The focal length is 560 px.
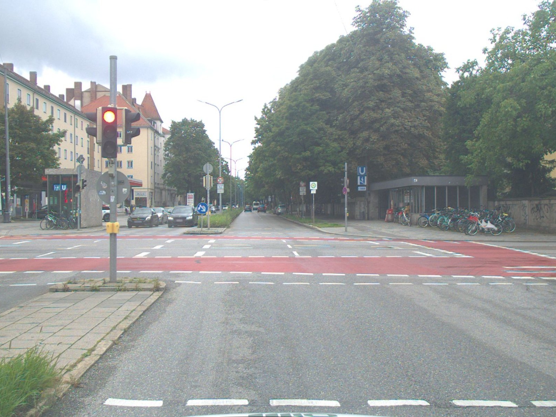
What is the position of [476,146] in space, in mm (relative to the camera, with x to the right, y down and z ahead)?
(11641, -3489, 33264)

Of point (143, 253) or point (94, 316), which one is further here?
point (143, 253)

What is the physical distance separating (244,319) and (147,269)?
20.9ft

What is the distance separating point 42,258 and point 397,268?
10320 millimetres

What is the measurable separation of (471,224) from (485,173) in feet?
33.1

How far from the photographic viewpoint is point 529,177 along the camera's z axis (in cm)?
3346

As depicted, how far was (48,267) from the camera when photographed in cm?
1412

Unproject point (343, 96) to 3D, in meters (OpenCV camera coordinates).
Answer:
(5.79, -9.39, 49.59)

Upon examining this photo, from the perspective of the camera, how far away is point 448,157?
43.8 metres

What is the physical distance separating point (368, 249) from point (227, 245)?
5.27 metres

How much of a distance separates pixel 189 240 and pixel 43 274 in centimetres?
1132

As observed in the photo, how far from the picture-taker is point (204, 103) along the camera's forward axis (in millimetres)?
50604

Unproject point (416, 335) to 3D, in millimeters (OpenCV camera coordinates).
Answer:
(1653, 1450, 6766)

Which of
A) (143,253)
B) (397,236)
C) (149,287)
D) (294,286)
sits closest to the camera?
(149,287)

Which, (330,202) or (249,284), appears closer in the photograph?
(249,284)

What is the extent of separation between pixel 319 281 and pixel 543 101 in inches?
787

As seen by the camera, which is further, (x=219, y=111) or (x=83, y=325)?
(x=219, y=111)

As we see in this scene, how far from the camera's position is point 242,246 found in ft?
66.5

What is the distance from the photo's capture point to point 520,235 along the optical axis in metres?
28.0

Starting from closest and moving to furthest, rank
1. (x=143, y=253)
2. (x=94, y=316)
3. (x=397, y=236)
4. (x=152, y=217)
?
(x=94, y=316) < (x=143, y=253) < (x=397, y=236) < (x=152, y=217)

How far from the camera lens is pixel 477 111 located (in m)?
38.9

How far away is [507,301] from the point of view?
30.8 ft

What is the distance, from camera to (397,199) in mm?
42611
